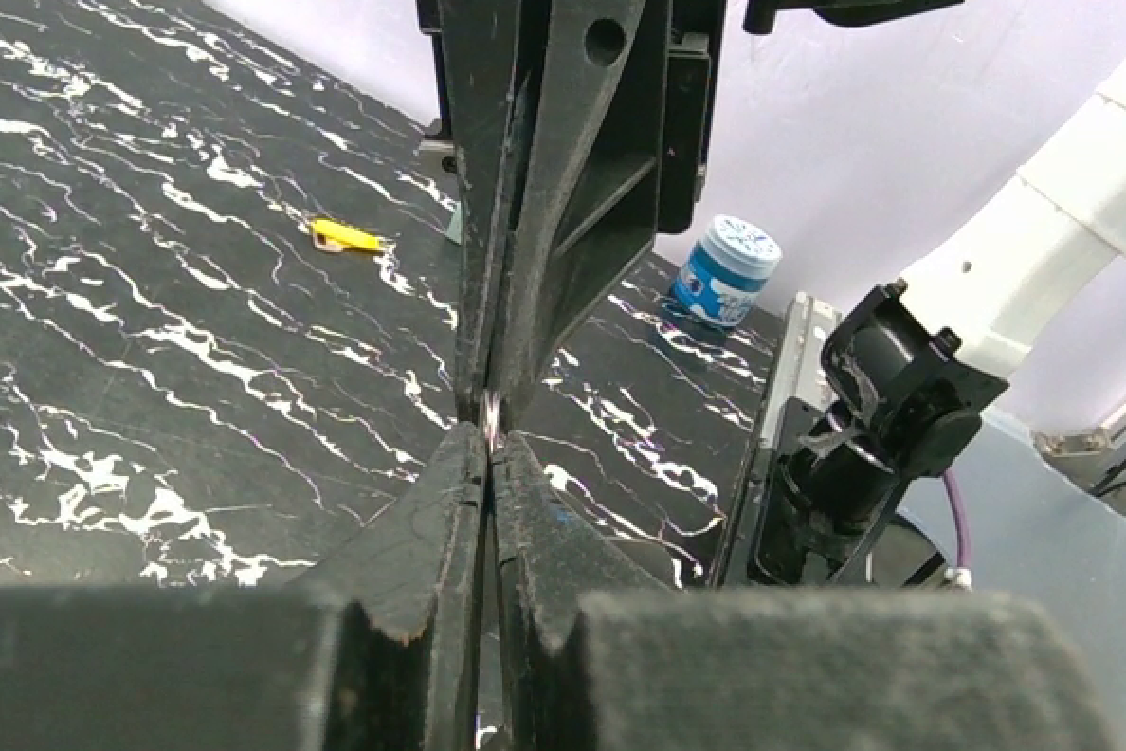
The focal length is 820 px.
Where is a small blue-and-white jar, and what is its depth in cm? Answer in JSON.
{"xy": [721, 270], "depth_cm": 65.4}
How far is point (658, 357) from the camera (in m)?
0.611
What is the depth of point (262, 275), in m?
0.515
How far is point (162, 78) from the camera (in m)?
0.666
